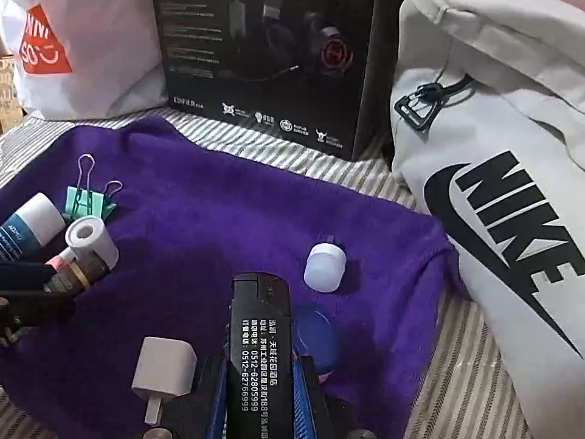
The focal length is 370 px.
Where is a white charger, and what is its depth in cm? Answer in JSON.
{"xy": [166, 363], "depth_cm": 17.4}
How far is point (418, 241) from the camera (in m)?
0.213
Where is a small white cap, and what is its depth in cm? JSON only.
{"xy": [325, 262], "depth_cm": 21.6}
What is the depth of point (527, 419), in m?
0.168
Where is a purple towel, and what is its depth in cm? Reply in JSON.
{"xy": [196, 218], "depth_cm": 26.7}
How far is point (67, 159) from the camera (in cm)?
29.9
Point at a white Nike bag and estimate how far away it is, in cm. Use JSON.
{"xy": [541, 177], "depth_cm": 14.6}
